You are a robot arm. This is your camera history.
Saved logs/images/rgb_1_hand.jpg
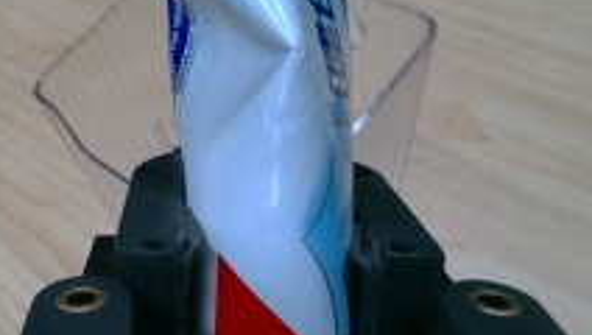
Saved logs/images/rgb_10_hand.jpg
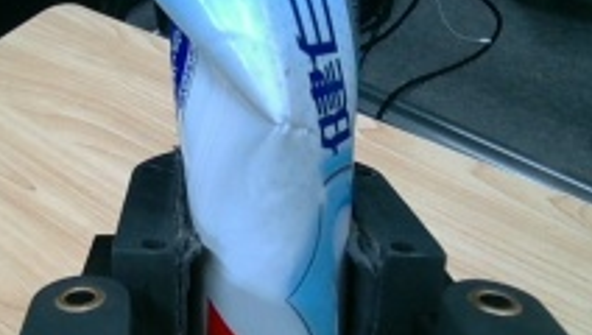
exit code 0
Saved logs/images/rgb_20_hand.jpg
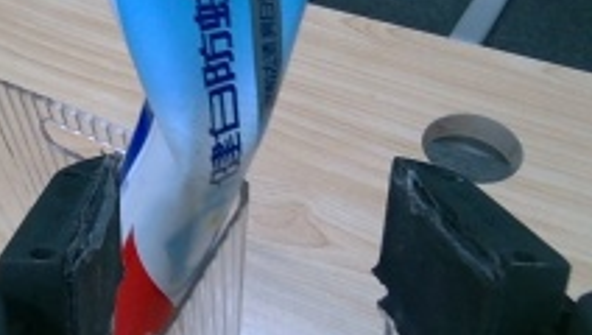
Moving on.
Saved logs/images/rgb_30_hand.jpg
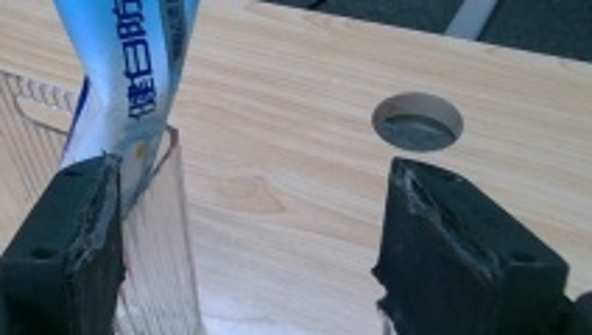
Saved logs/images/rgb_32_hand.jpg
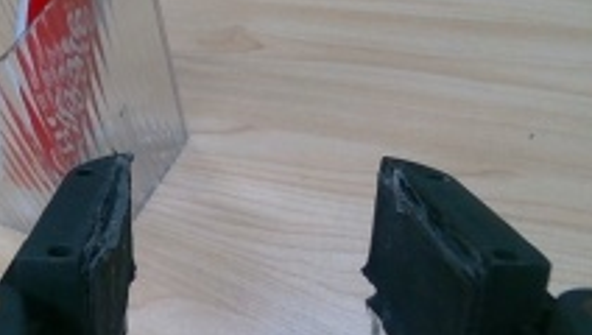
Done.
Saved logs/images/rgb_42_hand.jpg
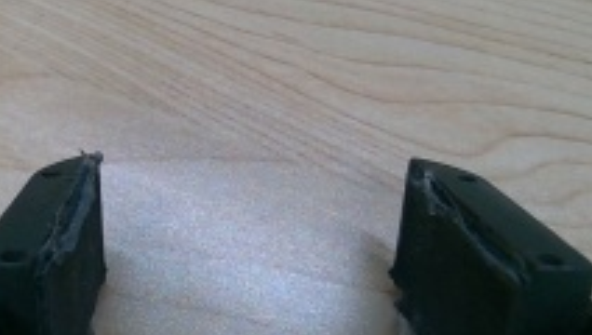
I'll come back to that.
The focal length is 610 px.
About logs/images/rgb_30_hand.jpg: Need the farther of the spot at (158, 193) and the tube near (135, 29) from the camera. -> spot at (158, 193)
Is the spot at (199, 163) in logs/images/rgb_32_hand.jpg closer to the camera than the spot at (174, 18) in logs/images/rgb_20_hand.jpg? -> No
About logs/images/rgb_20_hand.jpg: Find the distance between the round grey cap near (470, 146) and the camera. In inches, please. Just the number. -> 13.8
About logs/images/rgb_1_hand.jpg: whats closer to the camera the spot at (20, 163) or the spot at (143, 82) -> spot at (143, 82)
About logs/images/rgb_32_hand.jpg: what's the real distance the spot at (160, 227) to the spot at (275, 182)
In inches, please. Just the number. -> 2.1
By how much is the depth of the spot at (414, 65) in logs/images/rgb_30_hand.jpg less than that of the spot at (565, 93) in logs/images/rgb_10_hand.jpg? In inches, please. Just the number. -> 39.7
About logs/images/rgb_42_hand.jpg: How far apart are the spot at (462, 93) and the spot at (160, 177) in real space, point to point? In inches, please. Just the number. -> 2.6
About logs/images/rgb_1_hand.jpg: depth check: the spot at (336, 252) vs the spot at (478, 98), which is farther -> spot at (478, 98)
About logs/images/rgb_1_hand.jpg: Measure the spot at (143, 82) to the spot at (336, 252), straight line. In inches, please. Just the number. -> 7.4
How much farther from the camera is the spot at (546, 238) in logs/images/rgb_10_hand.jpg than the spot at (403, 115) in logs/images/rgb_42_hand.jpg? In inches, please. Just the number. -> 8.7
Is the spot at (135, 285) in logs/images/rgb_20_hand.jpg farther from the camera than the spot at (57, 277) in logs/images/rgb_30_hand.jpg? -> Yes
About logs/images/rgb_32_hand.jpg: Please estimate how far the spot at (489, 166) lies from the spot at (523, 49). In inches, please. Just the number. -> 3.1
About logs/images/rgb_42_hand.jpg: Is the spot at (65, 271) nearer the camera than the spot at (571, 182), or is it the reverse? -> spot at (65, 271)
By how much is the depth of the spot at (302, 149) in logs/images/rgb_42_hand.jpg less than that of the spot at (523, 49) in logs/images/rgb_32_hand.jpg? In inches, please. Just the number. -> 7.4
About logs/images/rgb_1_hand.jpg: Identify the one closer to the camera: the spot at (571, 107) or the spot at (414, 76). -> spot at (414, 76)
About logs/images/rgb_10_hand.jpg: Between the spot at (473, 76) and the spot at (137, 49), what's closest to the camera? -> spot at (137, 49)
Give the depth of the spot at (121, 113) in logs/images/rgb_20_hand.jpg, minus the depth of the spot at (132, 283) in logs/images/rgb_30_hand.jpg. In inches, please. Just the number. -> 6.0
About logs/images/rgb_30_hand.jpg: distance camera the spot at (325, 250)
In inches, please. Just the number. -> 11.9
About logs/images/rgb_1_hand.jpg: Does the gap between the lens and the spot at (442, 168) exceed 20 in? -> No
